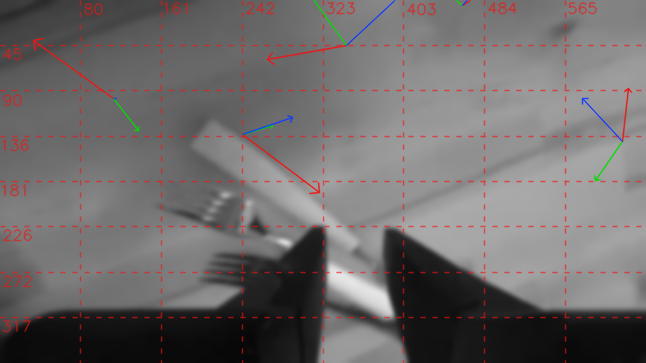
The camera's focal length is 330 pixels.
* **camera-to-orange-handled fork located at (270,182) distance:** 18.1cm
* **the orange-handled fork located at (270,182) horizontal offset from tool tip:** 4.1cm left
